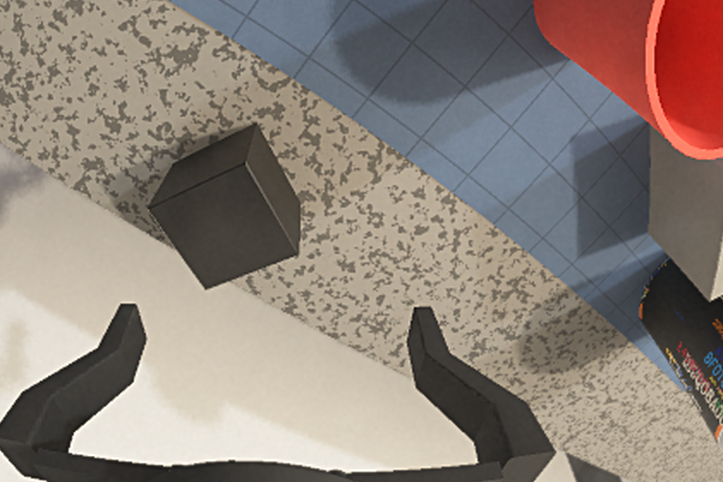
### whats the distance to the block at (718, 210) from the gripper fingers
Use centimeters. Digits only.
19.1

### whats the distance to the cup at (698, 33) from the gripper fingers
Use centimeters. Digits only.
18.7

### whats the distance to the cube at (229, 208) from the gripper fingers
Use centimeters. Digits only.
4.5

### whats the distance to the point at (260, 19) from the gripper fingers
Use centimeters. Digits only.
11.5

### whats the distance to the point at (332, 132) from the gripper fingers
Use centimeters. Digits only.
8.7

